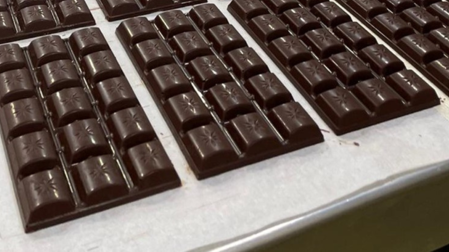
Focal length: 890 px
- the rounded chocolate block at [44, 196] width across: 1 in
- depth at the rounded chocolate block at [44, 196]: 15 in
